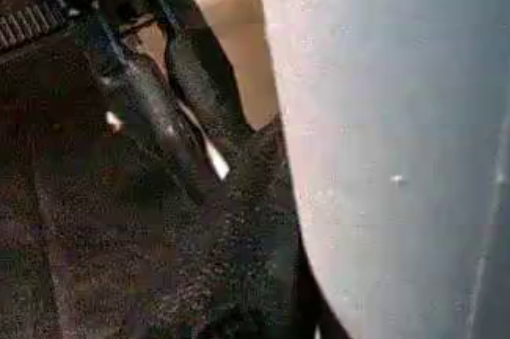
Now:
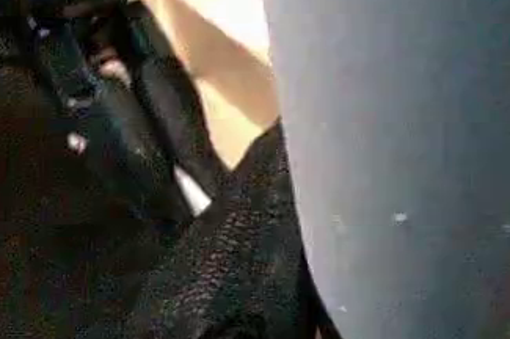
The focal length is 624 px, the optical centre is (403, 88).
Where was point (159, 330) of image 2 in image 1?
on the gripper
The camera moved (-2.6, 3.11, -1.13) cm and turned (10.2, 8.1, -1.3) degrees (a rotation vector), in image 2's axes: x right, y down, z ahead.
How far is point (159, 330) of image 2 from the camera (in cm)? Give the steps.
Match in image 1: it moves with the camera, so can't triangulate
Depth by eye ≈ 6.4 cm
